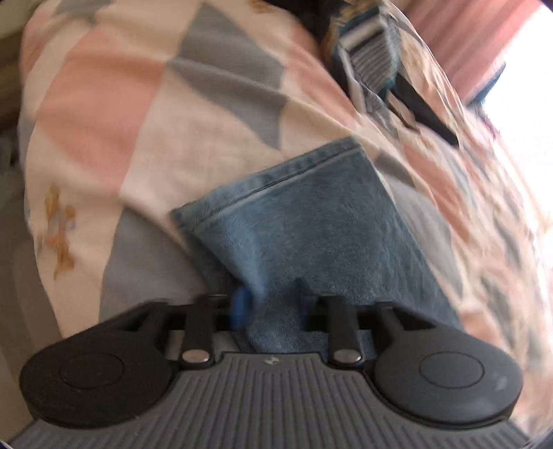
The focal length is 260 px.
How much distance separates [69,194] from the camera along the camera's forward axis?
143 millimetres

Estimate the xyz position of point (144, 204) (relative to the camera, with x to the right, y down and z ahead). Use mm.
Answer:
(-81, -9, 147)

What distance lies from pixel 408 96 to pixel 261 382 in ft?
2.06

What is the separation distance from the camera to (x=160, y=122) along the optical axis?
6.94 inches

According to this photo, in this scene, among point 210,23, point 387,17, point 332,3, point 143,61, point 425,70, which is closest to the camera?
point 143,61

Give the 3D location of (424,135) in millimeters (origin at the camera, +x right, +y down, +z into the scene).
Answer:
(297, -162, 421)

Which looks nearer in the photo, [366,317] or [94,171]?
[366,317]

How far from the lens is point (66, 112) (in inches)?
5.90

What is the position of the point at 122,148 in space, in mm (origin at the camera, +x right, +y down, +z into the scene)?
(-108, -50, 157)

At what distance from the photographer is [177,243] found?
0.14 meters

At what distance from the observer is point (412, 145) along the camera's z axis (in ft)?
1.23

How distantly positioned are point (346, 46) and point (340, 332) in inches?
15.72

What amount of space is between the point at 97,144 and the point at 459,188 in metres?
0.53

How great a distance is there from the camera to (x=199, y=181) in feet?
0.55

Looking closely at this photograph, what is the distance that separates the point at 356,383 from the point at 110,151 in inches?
7.59

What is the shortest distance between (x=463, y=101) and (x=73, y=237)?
6.704 feet

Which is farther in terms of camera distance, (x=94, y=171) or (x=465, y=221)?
(x=465, y=221)

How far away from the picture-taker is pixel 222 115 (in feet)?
0.67

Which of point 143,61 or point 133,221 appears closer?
point 133,221

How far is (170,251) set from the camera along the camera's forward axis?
0.14 metres

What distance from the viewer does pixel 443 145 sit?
456 mm

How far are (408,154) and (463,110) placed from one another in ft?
3.16

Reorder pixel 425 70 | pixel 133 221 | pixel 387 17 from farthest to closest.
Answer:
pixel 425 70
pixel 387 17
pixel 133 221
